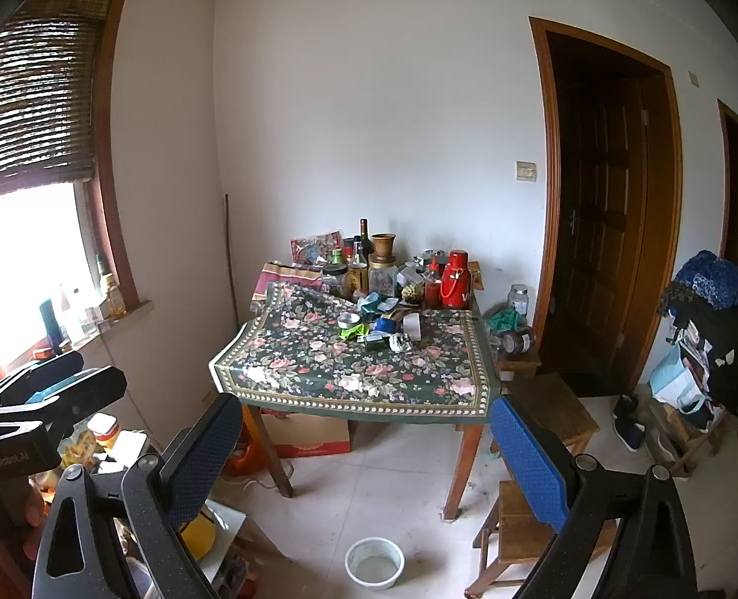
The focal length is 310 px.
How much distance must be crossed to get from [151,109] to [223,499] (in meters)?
1.653

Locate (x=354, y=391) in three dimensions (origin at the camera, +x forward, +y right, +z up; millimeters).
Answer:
(692, -34, -216)

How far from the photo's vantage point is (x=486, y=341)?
81.8 centimetres

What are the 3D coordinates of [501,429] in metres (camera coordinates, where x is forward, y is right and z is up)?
(0.099, 0.050, -0.048)

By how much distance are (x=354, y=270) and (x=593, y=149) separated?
1873 millimetres

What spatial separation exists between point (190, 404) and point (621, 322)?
2.459 m

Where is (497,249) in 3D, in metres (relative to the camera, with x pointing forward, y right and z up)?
(1.245, 0.562, 0.223)

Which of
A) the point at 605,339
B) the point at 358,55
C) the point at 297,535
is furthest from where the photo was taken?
the point at 605,339

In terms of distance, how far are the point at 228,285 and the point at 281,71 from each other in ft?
3.606

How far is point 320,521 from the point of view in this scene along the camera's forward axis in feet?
3.144

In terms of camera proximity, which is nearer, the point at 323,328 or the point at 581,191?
the point at 323,328

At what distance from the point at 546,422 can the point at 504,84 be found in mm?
1308

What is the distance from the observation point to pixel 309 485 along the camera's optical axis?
1.122 m

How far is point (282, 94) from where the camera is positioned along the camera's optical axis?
3.649ft

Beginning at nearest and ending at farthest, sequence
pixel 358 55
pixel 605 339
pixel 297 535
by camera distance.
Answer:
pixel 297 535 < pixel 358 55 < pixel 605 339

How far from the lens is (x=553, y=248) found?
46.19 inches

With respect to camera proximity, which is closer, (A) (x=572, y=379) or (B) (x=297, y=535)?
(B) (x=297, y=535)

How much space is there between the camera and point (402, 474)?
1173mm

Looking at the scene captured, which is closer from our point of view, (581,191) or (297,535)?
(297,535)

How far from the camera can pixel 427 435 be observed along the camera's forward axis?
1376mm

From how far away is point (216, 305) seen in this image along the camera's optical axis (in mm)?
1383

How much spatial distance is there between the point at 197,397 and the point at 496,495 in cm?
139.6

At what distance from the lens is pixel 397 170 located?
3.930 ft
